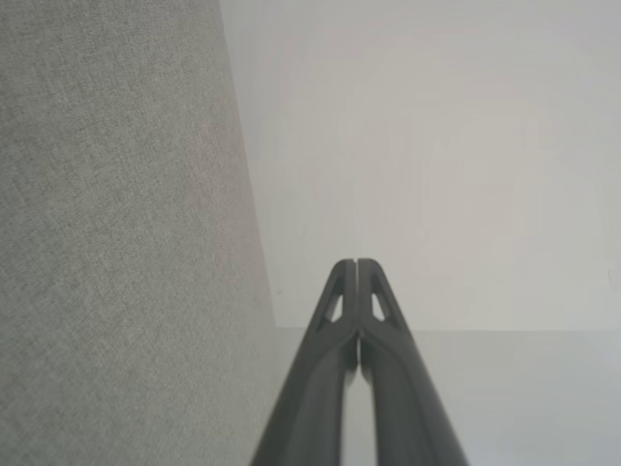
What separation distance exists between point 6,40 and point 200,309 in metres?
0.202

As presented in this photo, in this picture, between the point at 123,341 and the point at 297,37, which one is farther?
the point at 297,37

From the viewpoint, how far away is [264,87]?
0.583 metres

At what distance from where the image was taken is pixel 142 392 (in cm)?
23.4

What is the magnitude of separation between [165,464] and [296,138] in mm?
456

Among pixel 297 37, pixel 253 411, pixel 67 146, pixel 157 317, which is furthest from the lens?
pixel 297 37

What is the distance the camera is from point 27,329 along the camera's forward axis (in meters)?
0.165

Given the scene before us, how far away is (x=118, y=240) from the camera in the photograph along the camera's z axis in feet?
0.706

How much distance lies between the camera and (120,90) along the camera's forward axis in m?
0.218

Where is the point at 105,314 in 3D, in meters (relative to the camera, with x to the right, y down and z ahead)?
(-0.102, 0.041, 0.206)

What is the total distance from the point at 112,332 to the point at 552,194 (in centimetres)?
58.1

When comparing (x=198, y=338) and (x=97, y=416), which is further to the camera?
(x=198, y=338)

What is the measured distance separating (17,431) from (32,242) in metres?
0.075

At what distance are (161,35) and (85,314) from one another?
0.178 m

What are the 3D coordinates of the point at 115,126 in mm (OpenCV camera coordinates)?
(-101, -56, 213)

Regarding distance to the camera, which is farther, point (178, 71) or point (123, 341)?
point (178, 71)

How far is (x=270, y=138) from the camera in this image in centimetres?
62.1

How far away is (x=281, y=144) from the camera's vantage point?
61.4cm

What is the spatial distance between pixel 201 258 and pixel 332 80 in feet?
1.158

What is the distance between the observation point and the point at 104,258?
0.674 feet

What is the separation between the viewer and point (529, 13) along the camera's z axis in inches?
16.93

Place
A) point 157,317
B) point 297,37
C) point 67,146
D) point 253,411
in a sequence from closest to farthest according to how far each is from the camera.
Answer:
point 67,146
point 157,317
point 253,411
point 297,37

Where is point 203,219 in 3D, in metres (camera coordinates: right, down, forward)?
(-0.082, -0.011, 0.313)
